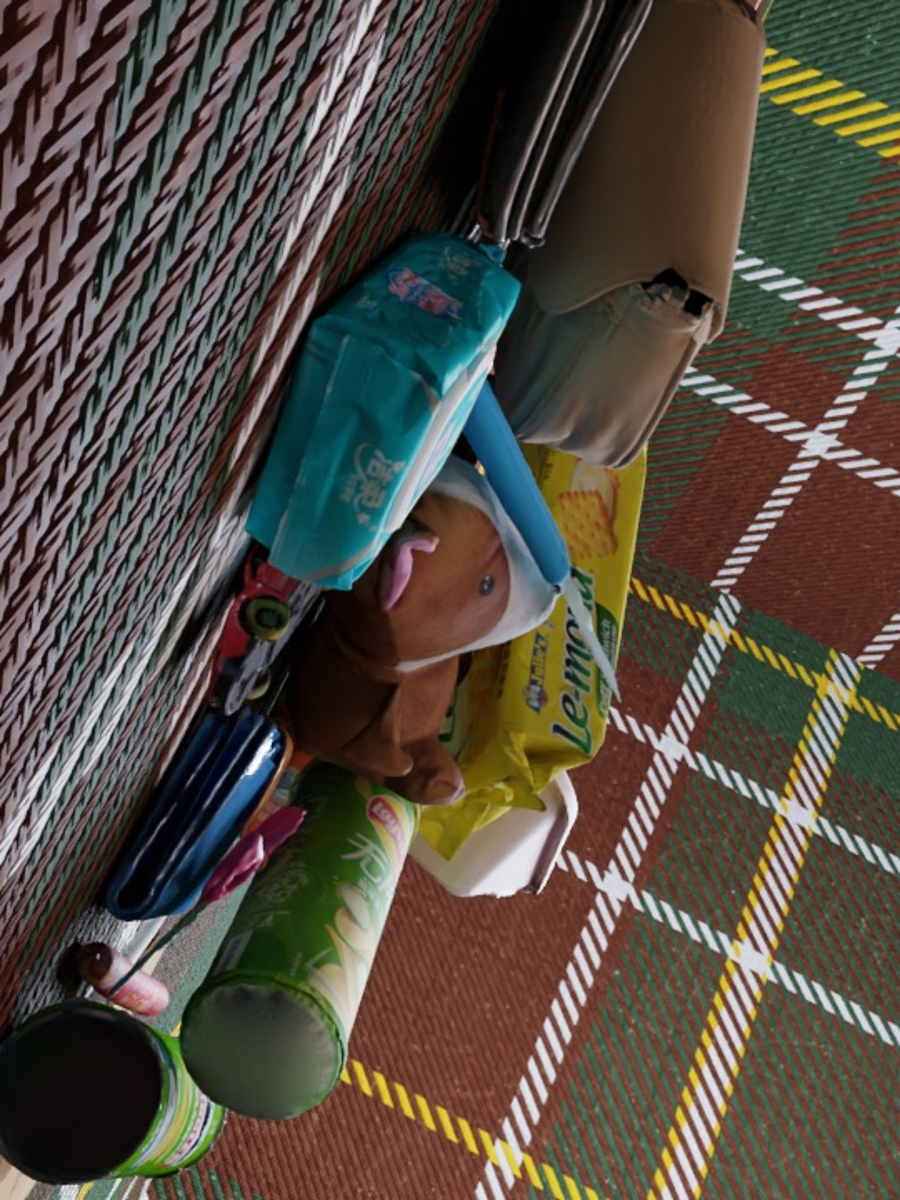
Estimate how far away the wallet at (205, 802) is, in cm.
70.3
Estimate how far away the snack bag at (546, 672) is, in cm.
85.0
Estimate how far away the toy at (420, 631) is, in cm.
71.2
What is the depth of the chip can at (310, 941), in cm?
72.1
